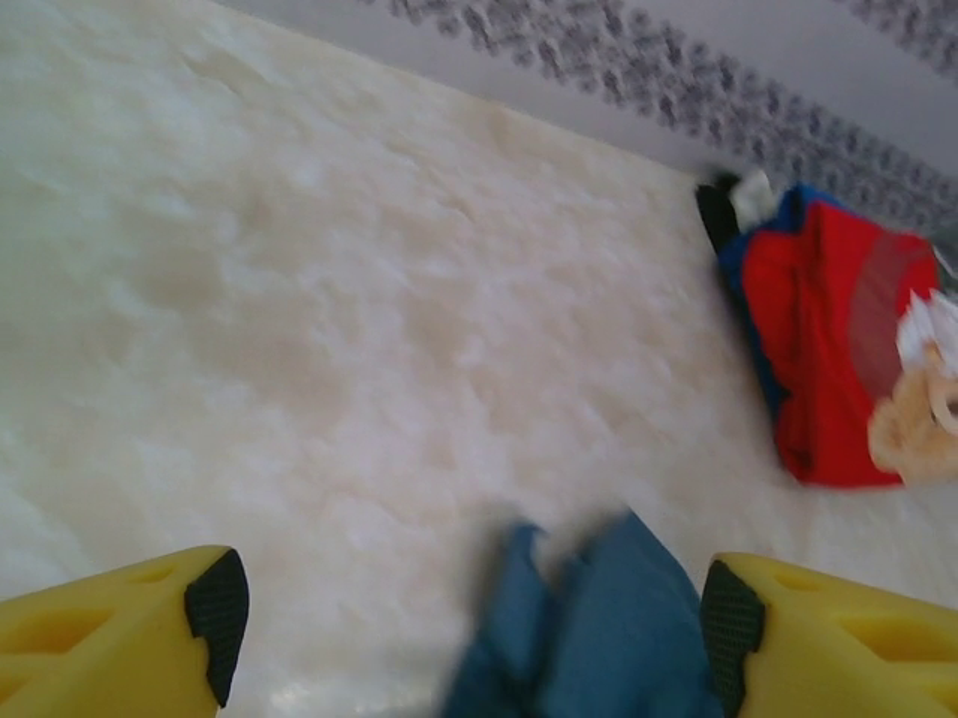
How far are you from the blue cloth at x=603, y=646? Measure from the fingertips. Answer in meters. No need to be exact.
0.21
